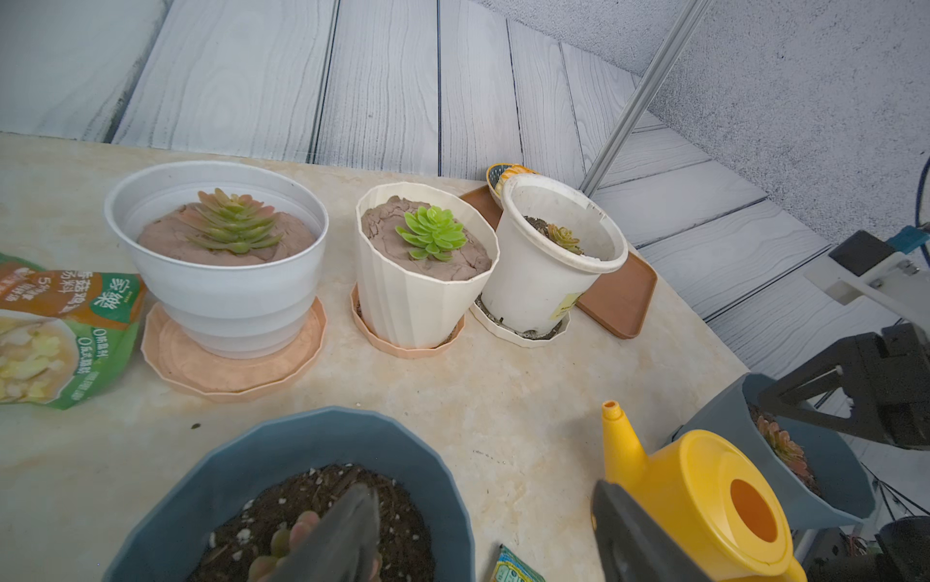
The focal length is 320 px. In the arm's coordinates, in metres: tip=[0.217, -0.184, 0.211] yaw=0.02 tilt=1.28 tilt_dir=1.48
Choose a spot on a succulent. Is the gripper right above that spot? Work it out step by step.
Succulent: pixel (234, 221)
Where the gripper would land: (390, 572)
Error right in the picture ≈ -0.159 m
Error up in the picture ≈ 0.182 m
Picture right, in the arm's axes = (cos(yaw), sin(yaw)) = (cos(0.02), sin(0.02)) = (1.000, 0.020)
Picture up, in the arm's axes = (-sin(yaw), cos(yaw)) = (-0.020, 1.000)
Move = error right × picture right + error up × picture up = -0.159 × (1.000, 0.020) + 0.182 × (-0.020, 1.000) = (-0.163, 0.179) m
Goal = tip + move = (0.217, -0.184) + (-0.163, 0.179) = (0.054, -0.005) m
Distance to move = √((-0.163)² + 0.179²) = 0.242 m
Lined up (within 0.02 m)? 0.242 ≥ 0.02, so no
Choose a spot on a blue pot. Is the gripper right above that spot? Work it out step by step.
Blue pot: pixel (321, 437)
Where the gripper would land: (390, 572)
Error right in the picture ≈ -0.055 m
Error up in the picture ≈ 0.051 m
Picture right, in the arm's axes = (cos(yaw), sin(yaw)) = (cos(0.02), sin(0.02)) = (1.000, 0.020)
Picture up, in the arm's axes = (-sin(yaw), cos(yaw)) = (-0.020, 1.000)
Move = error right × picture right + error up × picture up = -0.055 × (1.000, 0.020) + 0.051 × (-0.020, 1.000) = (-0.056, 0.050) m
Goal = tip + move = (0.217, -0.184) + (-0.056, 0.050) = (0.161, -0.134) m
Distance to move = √((-0.056)² + 0.050²) = 0.075 m
Lined up (within 0.02 m)? 0.075 ≥ 0.02, so no
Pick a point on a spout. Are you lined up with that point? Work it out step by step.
Spout: pixel (625, 455)
Where the gripper would land: (390, 572)
Error right in the picture ≈ 0.182 m
Error up in the picture ≈ 0.083 m
Picture right, in the arm's axes = (cos(yaw), sin(yaw)) = (cos(0.02), sin(0.02)) = (1.000, 0.020)
Picture up, in the arm's axes = (-sin(yaw), cos(yaw)) = (-0.020, 1.000)
Move = error right × picture right + error up × picture up = 0.182 × (1.000, 0.020) + 0.083 × (-0.020, 1.000) = (0.180, 0.087) m
Goal = tip + move = (0.217, -0.184) + (0.180, 0.087) = (0.397, -0.097) m
Distance to move = √(0.180² + 0.087²) = 0.200 m
Lined up (within 0.02 m)? 0.200 ≥ 0.02, so no
